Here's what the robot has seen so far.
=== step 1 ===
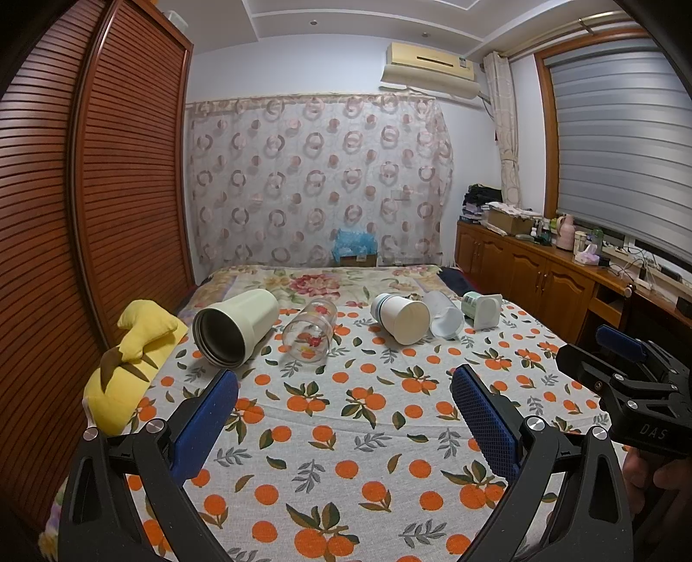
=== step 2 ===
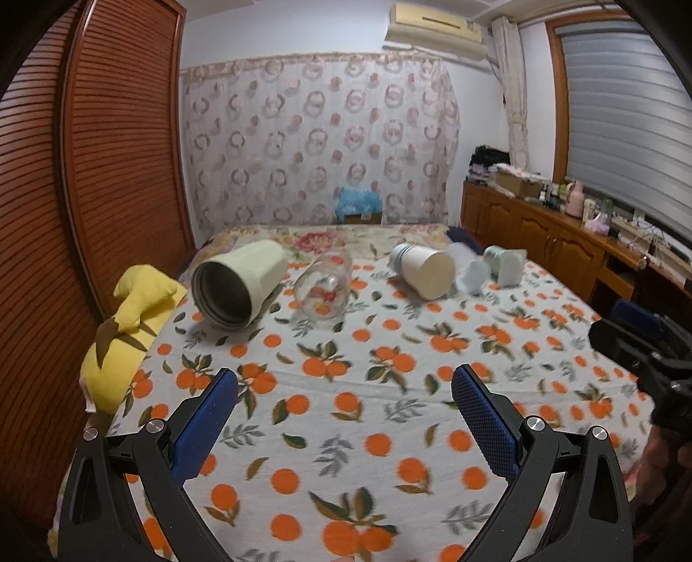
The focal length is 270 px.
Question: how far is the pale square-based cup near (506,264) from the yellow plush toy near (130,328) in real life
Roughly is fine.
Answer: 0.7 m

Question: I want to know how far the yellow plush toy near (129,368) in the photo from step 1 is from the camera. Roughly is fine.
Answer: 0.4 m

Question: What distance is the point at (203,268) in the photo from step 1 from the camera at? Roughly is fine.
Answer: 2.2 m

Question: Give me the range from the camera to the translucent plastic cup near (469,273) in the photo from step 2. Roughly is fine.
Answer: 0.4 m

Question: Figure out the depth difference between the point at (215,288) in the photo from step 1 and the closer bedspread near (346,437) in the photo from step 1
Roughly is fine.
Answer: 0.9 m

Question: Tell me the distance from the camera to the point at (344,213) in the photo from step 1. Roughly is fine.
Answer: 2.2 m

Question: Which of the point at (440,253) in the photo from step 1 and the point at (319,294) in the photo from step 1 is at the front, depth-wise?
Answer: the point at (319,294) in the photo from step 1

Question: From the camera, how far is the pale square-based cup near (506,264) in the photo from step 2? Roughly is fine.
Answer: 0.4 m

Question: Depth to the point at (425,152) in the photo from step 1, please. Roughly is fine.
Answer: 2.0 m

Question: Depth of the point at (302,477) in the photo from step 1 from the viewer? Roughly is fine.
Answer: 0.2 m

